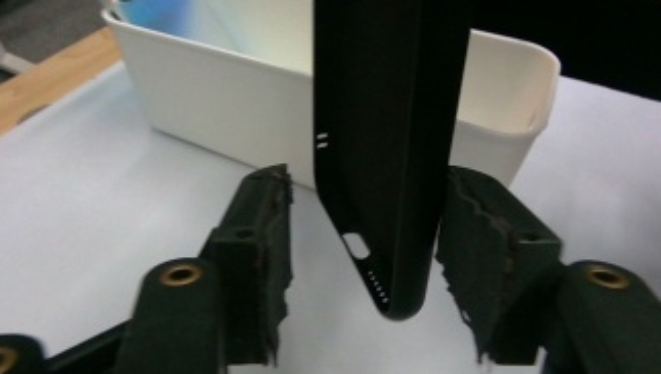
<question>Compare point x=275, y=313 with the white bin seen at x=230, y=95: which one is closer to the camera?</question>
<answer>point x=275, y=313</answer>
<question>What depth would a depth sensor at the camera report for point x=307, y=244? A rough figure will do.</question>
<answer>roughly 11 in</answer>
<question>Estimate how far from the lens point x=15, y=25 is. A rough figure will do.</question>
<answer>roughly 69 in</answer>
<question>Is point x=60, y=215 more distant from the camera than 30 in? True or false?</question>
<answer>false</answer>
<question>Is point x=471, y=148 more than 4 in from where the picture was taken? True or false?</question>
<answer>true</answer>
